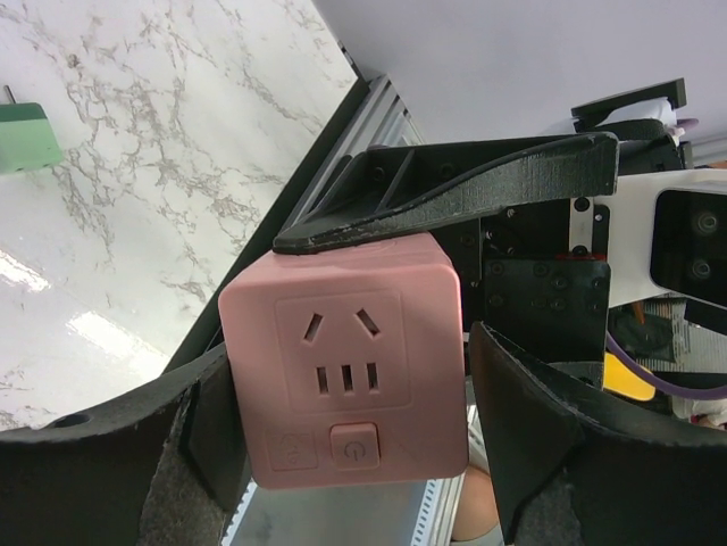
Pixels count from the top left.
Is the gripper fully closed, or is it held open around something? Held open around an object
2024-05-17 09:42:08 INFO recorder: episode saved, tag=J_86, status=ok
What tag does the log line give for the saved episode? J_86
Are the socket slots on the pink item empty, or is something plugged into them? Empty
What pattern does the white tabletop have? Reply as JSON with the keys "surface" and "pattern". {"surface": "white tabletop", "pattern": "grey marble veining"}
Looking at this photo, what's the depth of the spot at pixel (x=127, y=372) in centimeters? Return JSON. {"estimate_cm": 39.2}
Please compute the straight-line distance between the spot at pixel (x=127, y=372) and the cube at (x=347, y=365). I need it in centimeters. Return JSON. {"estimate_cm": 35.7}
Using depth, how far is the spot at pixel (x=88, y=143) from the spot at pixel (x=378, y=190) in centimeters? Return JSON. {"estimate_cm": 32.7}
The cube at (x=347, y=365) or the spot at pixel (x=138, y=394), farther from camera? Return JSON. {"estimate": "cube at (x=347, y=365)"}
